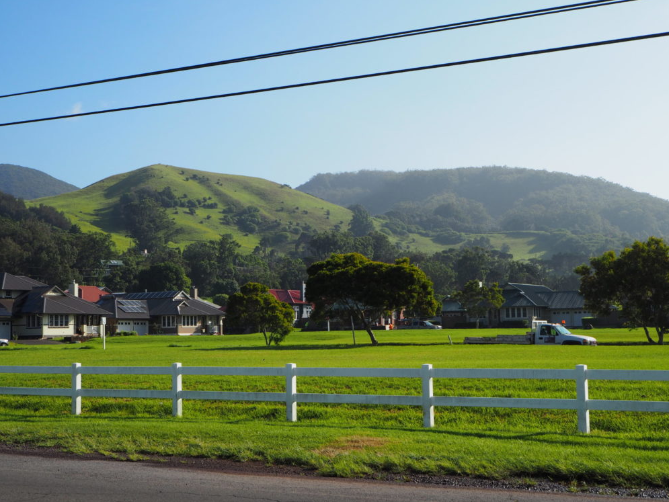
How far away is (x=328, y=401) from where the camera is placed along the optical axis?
14.8 metres

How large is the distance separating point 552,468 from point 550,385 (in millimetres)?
10725

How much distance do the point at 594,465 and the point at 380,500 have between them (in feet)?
11.5

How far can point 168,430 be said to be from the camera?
14347 mm

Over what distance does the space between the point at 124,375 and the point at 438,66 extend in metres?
18.2

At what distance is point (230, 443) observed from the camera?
512 inches

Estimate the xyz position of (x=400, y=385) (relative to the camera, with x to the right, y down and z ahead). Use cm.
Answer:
(199, 406, 2194)

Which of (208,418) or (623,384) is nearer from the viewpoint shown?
(208,418)

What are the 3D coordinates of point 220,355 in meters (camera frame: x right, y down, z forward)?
(-6.58, 6.04, 42.03)

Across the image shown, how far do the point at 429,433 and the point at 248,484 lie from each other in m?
4.79

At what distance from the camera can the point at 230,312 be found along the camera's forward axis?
180ft

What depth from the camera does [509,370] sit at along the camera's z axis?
1393 cm

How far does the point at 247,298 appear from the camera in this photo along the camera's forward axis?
54520 millimetres

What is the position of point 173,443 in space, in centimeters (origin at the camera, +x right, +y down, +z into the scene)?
(-292, 350, 1322)

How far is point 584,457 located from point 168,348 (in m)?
47.7

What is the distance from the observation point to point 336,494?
9415mm

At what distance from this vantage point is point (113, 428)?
1484 centimetres

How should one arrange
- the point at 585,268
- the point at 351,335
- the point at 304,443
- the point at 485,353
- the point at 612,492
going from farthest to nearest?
the point at 351,335 > the point at 585,268 > the point at 485,353 > the point at 304,443 > the point at 612,492

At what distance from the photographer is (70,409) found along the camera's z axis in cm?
1929

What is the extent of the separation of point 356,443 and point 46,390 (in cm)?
889

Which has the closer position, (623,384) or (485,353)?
(623,384)

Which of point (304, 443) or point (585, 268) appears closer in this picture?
point (304, 443)

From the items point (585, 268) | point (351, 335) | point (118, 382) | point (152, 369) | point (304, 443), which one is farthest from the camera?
point (351, 335)
